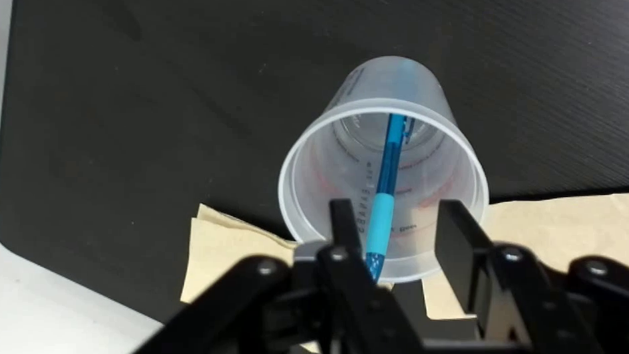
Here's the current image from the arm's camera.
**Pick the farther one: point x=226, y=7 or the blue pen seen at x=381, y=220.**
point x=226, y=7

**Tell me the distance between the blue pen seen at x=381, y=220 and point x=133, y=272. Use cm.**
approximately 28.2 centimetres

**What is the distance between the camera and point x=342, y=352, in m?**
approximately 0.100 metres

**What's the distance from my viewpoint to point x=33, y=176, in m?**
approximately 0.394 metres

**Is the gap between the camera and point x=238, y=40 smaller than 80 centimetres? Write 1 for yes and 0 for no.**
1

